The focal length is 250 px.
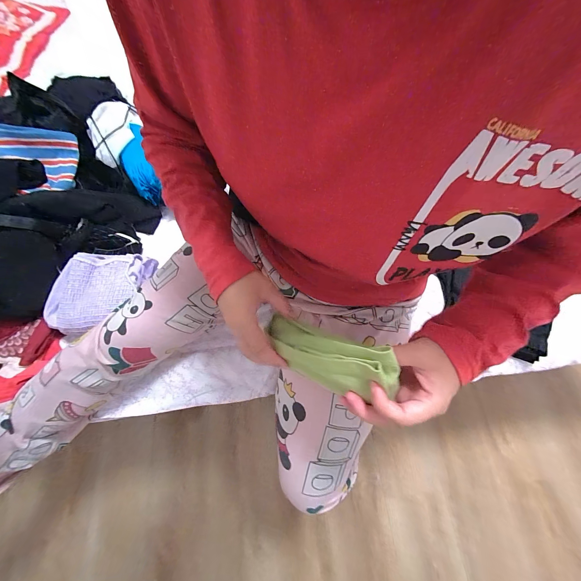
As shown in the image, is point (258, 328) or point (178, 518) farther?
point (178, 518)

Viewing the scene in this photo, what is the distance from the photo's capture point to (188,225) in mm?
302

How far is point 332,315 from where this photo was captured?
0.403 metres

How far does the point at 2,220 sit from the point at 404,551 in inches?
47.65

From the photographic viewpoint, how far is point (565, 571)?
0.671 metres

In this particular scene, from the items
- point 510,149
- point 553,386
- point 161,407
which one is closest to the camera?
point 510,149

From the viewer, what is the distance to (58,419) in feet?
1.363

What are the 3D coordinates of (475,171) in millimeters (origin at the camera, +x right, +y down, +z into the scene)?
(115, -74, 156)

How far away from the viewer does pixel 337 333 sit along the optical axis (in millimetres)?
403

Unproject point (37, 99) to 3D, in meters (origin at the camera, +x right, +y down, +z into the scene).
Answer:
(-0.552, -0.417, 0.547)

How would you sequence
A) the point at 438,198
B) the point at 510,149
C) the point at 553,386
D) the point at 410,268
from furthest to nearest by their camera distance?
the point at 553,386
the point at 410,268
the point at 438,198
the point at 510,149

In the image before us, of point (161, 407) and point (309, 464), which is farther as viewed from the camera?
point (161, 407)

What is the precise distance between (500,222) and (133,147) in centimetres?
71.9

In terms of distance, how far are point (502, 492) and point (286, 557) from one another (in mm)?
637

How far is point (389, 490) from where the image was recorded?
0.733 meters

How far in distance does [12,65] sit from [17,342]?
97.0cm

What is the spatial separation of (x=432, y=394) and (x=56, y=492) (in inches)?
41.91

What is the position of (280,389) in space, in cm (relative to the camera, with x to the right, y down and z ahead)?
(-1.6, 16.9, 42.9)

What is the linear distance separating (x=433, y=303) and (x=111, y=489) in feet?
3.284

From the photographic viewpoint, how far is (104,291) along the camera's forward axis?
1.583 feet

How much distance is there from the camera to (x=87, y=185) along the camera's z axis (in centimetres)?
59.2

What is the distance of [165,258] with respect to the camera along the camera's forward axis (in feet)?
2.060

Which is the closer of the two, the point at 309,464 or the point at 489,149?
the point at 489,149
